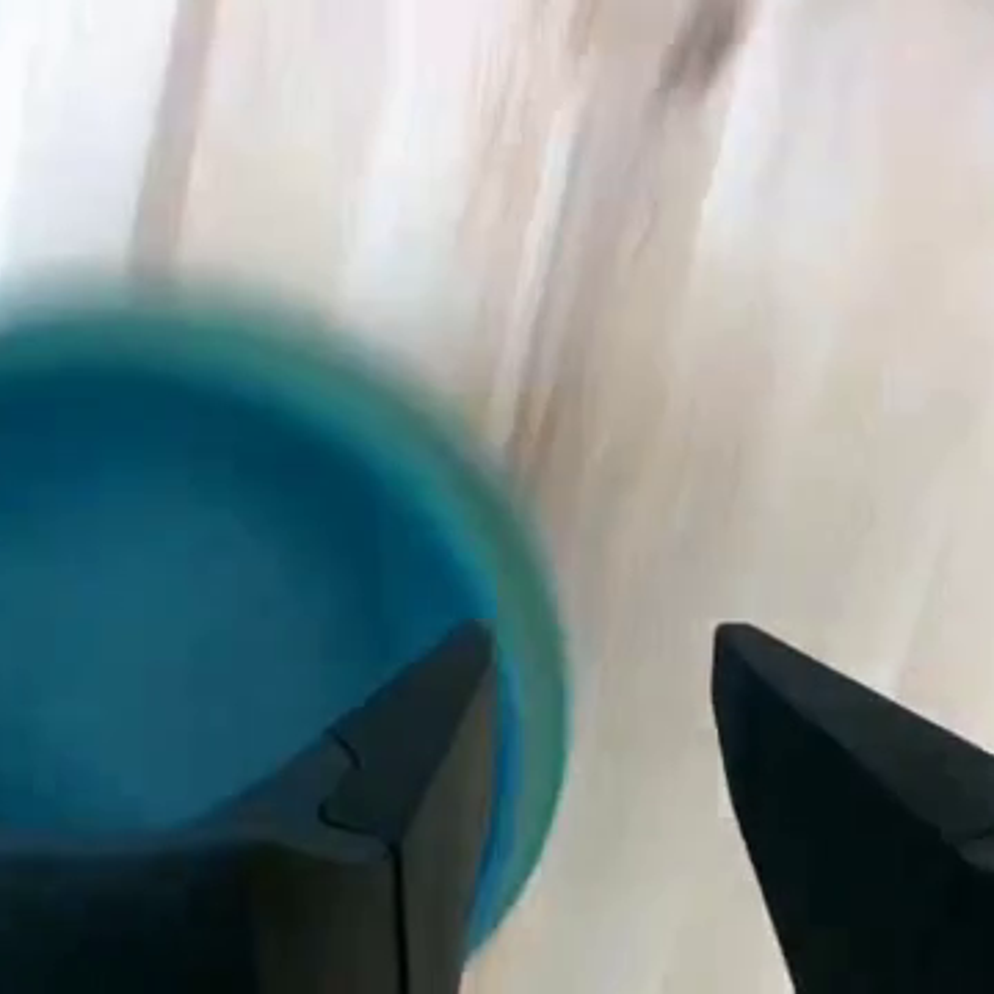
> Compared with the jaws, is the blue bowl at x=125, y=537 on the left or the right?
left
> How far forward until the jaws are level with the blue bowl, in inches?
4.7
